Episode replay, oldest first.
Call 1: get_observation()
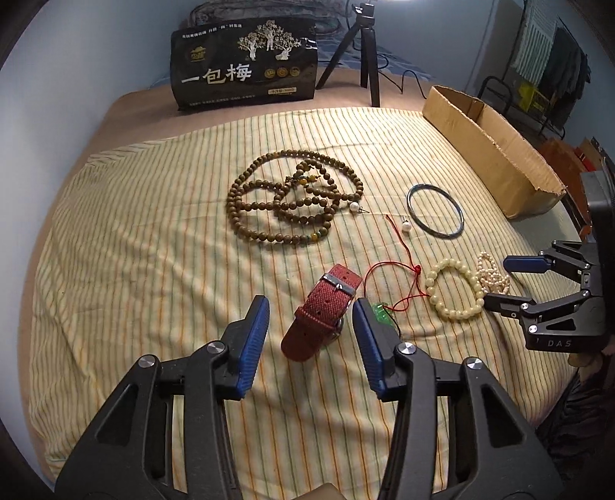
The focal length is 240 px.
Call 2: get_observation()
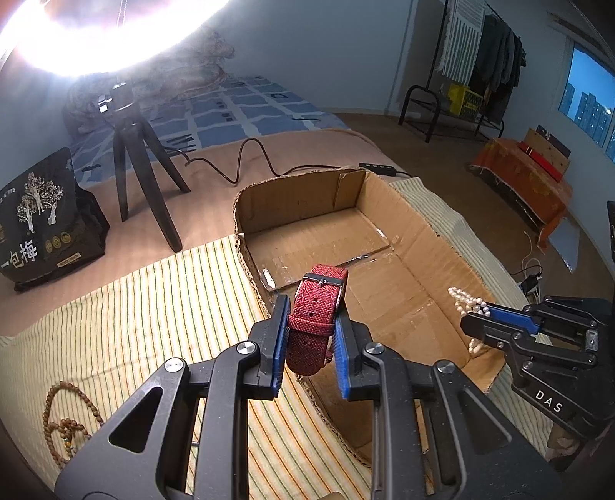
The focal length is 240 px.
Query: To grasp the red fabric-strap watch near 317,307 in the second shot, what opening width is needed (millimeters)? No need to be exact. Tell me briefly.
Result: Approximately 20 mm.
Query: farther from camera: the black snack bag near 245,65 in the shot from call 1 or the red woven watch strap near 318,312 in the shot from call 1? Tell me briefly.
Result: That would be the black snack bag.
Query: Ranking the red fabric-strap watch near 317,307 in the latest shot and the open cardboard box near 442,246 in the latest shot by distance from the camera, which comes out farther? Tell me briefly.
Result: The open cardboard box.
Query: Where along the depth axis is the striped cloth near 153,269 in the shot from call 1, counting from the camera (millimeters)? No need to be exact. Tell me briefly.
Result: Close to 165 mm.
